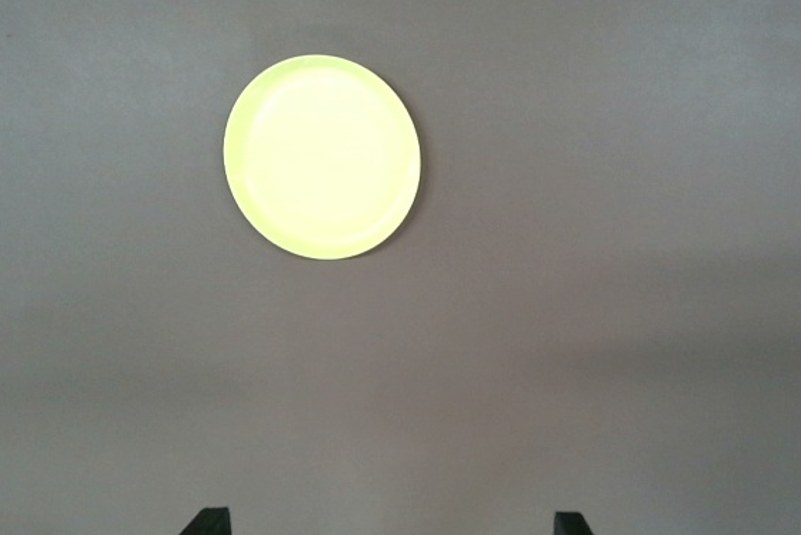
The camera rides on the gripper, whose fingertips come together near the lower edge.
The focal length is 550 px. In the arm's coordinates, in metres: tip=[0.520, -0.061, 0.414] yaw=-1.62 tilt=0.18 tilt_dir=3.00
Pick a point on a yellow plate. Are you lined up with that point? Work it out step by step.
Yellow plate: pixel (322, 159)
Where the gripper would land: (426, 266)
Offset right in the image ≈ -0.098 m
Offset up in the image ≈ 0.107 m
Image right, in the arm's axes = (cos(yaw), sin(yaw)) = (cos(-1.62), sin(-1.62)) = (-0.049, -0.999)
Image up, in the arm's axes = (-sin(yaw), cos(yaw)) = (0.999, -0.049)
Move = offset right × image right + offset up × image up = -0.098 × (-0.049, -0.999) + 0.107 × (0.999, -0.049) = (0.112, 0.093) m
Goal = tip + move = (0.520, -0.061) + (0.112, 0.093) = (0.632, 0.032) m
Length of the move = √(0.112² + 0.093²) = 0.146 m
Lined up (within 0.02 m)? 0.146 ≥ 0.02, so no
